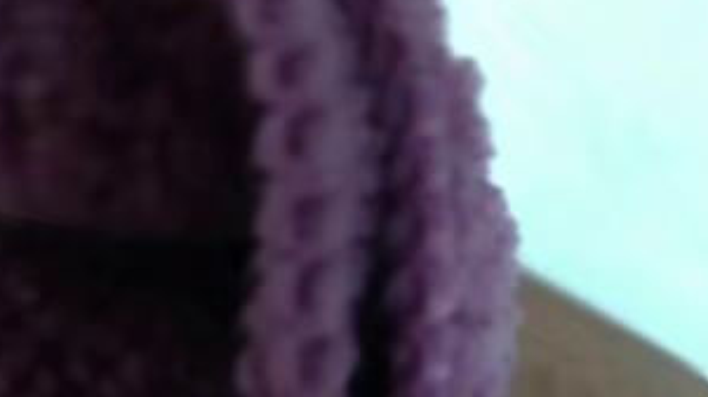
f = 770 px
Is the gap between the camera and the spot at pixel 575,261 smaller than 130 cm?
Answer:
yes
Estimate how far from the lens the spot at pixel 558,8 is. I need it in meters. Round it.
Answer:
0.40 m
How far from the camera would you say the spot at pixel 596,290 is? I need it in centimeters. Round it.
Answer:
72 cm
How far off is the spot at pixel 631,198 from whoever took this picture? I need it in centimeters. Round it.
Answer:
57 cm
